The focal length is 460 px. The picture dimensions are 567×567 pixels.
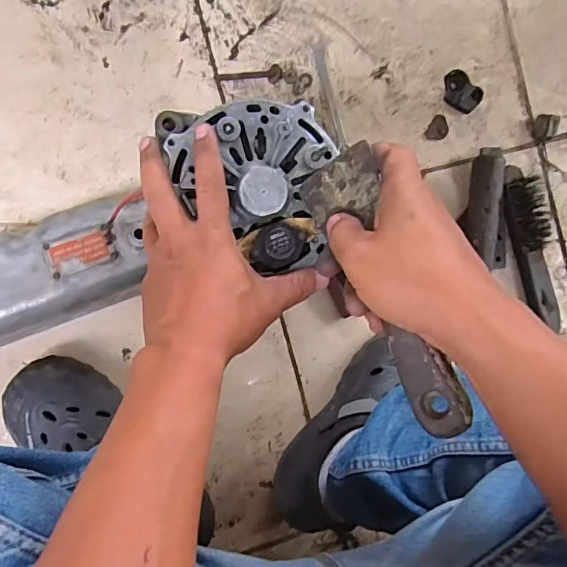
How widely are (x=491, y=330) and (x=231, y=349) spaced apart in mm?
145

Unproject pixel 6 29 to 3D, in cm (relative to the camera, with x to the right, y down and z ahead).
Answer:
(-31.5, -28.7, 52.5)

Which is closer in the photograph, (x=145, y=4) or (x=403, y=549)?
(x=403, y=549)

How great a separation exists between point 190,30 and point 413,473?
1.801 ft

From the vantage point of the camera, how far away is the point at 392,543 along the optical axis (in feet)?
1.133

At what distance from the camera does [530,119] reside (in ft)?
2.146

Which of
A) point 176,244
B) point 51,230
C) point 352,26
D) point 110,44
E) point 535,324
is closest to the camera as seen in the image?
point 535,324

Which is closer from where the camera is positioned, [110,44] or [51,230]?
[51,230]

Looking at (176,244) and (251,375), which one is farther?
(251,375)

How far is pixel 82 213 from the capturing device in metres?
0.482

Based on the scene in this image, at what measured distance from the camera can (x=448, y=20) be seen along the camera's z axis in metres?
0.631

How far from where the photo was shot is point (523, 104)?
656mm

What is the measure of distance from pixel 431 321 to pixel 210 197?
16.1 centimetres

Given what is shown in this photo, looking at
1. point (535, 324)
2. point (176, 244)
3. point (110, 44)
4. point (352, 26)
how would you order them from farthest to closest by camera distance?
point (352, 26) → point (110, 44) → point (176, 244) → point (535, 324)

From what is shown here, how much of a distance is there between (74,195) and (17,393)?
23.1 centimetres

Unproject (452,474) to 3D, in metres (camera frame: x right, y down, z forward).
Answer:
(0.141, 0.160, 0.390)

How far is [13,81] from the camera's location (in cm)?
52.9

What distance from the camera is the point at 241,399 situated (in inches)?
22.82

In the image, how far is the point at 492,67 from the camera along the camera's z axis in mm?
644

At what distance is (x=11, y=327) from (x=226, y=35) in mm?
420

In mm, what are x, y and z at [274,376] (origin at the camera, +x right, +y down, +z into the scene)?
(-12, 119, 585)

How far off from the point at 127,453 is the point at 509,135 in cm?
64.1

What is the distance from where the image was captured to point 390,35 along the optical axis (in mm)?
620
